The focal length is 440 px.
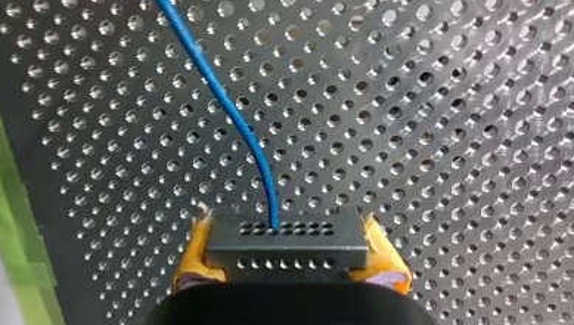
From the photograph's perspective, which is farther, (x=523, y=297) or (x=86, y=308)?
(x=86, y=308)

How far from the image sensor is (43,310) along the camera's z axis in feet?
1.287

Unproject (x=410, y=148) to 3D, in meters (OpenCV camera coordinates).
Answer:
(0.085, -0.010, 0.307)

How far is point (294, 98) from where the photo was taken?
0.985ft

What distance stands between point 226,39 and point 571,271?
0.304m

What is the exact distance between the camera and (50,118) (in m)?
0.321

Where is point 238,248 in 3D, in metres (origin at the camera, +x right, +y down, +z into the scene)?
(-0.013, 0.023, 0.117)

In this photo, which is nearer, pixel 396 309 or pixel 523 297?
pixel 396 309

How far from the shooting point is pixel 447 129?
0.300m

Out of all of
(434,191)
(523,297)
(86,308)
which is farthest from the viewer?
(86,308)

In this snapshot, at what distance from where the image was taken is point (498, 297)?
34.7 cm

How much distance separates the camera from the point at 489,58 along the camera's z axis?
0.281 meters

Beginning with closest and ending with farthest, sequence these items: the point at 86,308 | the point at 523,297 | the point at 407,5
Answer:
1. the point at 407,5
2. the point at 523,297
3. the point at 86,308

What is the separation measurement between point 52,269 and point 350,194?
259mm

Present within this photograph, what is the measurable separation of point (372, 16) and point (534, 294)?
247mm

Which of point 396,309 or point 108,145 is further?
point 108,145

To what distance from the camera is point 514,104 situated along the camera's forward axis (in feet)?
0.952

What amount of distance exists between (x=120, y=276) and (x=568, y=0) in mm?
375

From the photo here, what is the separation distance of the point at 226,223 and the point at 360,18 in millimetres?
194

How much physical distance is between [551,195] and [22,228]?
0.403 metres

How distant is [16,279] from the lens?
38.1cm

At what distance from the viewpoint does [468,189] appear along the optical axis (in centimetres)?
31.5

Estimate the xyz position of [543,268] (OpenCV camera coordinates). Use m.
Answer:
(0.191, 0.079, 0.334)
